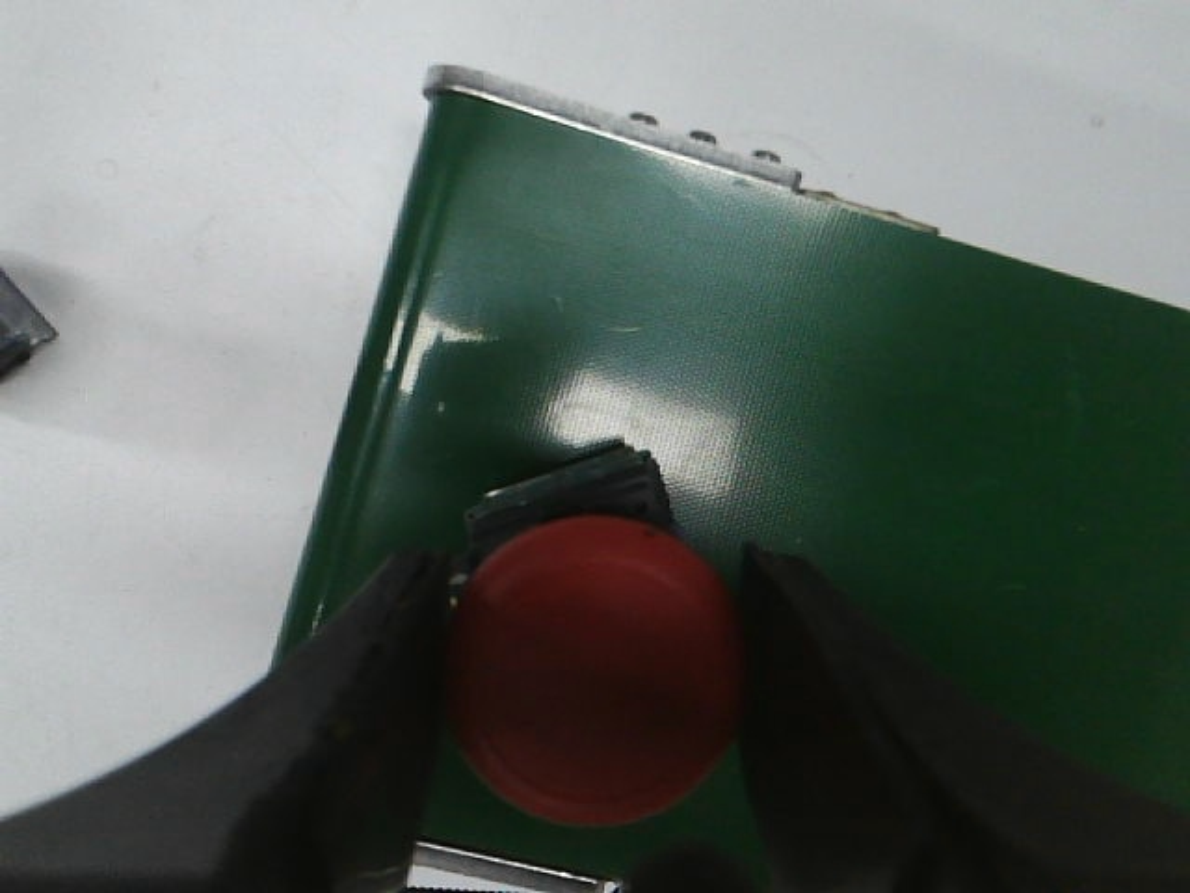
Question: Does the red button fit in 87 millimeters of space side to side?
Answer: Yes

Question: Estimate depth: the red button. Give it in millimetres.
Answer: Around 113 millimeters

